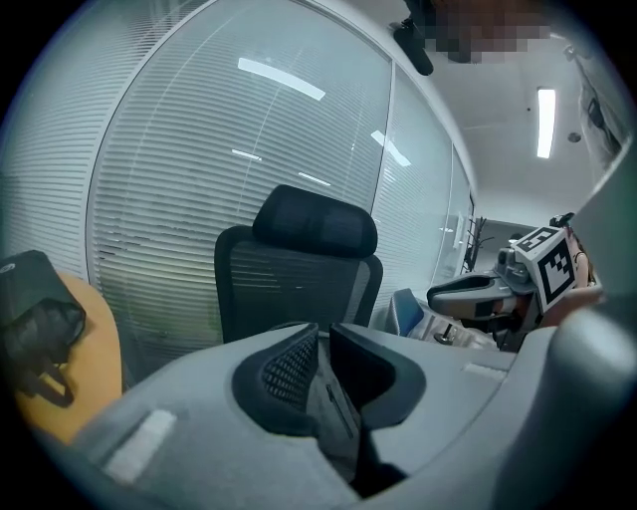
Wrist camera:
point (446, 285) depth value	6.8 inches.
point (368, 317) depth value	18.9 inches.
point (322, 184) depth value	20.9 inches.
